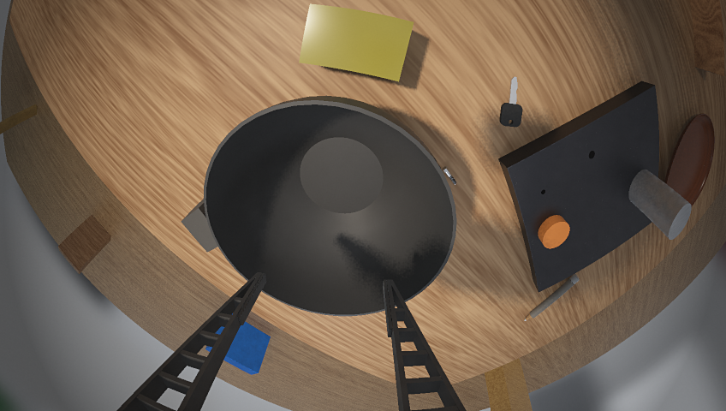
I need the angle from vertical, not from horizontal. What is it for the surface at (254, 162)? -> 32 degrees
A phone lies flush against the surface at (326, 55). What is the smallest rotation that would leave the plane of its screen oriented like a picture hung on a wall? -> 90 degrees
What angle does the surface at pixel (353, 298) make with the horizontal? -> 85 degrees
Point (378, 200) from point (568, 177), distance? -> 169 mm
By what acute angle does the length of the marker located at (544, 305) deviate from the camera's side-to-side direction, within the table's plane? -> 62 degrees
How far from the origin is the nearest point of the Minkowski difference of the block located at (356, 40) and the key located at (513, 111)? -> 83 mm
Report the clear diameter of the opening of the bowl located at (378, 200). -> 148 mm
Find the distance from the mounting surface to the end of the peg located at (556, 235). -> 11 mm
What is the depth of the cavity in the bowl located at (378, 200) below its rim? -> 79 mm
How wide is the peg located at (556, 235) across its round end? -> 31 mm
